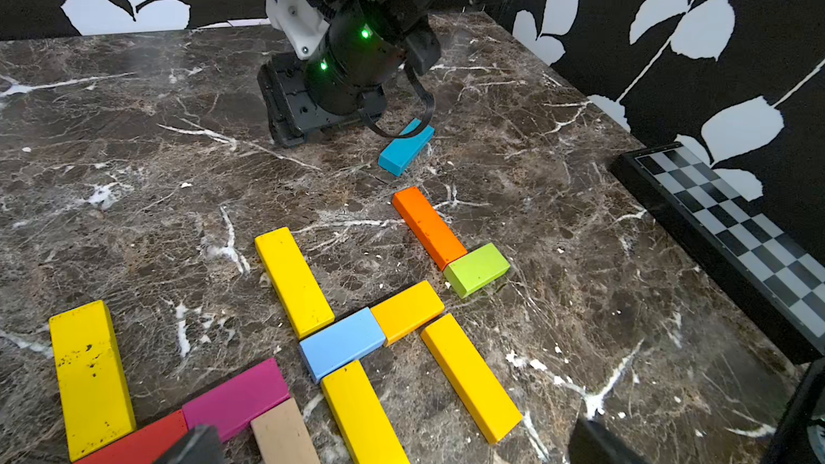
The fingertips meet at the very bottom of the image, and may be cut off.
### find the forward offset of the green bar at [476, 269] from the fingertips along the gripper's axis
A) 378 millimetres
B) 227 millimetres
B

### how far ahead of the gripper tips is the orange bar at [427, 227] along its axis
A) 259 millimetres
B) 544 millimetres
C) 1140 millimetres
A

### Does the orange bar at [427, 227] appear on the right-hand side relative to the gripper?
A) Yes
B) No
A

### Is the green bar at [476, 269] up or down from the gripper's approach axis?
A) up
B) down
B

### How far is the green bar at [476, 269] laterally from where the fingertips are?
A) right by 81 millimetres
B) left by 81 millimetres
A

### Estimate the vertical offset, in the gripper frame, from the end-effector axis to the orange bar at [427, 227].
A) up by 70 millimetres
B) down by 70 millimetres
B

